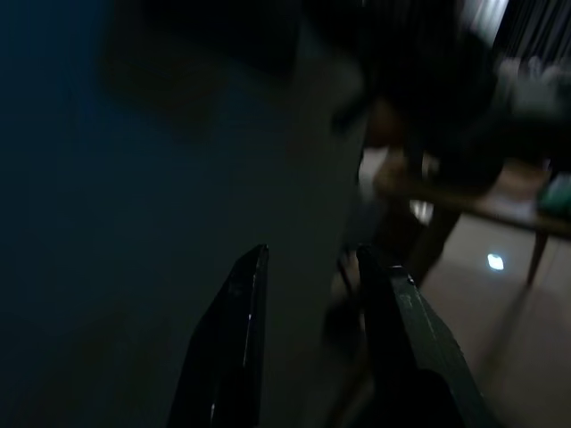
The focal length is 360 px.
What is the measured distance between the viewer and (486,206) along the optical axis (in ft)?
1.845

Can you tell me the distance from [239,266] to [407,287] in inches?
1.71

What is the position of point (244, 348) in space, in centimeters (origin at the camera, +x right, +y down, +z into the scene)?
(-1.0, 2.7, 7.2)

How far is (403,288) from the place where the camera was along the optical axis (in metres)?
0.081

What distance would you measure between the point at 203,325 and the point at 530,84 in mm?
277

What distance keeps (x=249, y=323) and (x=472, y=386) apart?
0.044 metres

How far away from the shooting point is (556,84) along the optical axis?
0.819 feet

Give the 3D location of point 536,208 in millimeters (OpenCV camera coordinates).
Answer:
(384, -12, 571)

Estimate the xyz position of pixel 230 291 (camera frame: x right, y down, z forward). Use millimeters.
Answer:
(-15, 18, 84)

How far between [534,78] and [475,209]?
13.36 inches

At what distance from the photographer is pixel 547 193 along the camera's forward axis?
0.578 metres

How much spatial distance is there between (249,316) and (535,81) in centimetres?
27.4

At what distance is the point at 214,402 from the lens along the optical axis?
0.203 feet

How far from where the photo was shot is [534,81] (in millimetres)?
252

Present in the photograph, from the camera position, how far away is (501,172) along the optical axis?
68.9 centimetres

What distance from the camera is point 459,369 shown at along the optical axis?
6.6cm

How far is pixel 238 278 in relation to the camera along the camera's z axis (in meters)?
0.088

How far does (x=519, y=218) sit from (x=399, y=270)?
55.4cm
